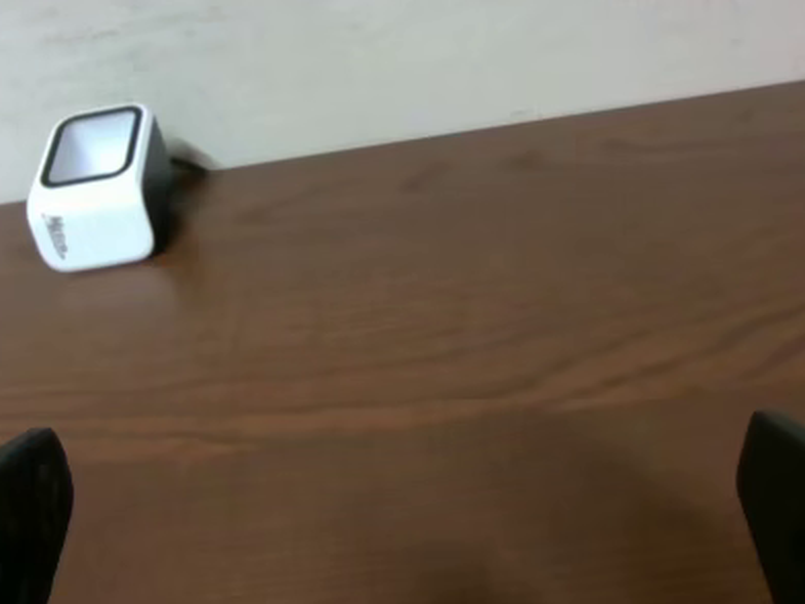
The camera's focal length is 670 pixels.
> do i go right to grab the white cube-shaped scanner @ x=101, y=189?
No.
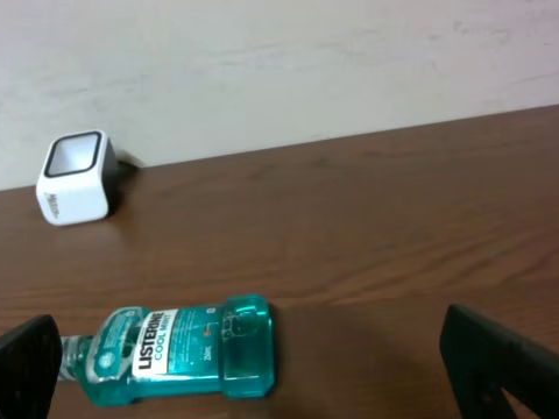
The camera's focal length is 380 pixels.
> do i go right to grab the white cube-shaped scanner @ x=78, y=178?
No.
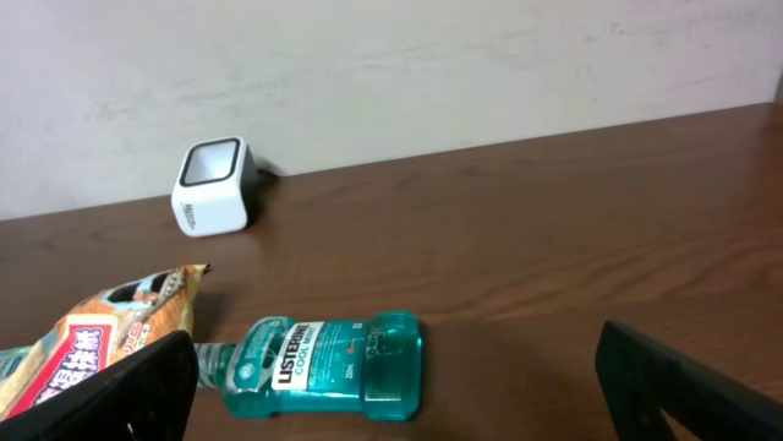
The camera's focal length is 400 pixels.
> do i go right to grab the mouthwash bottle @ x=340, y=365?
No.
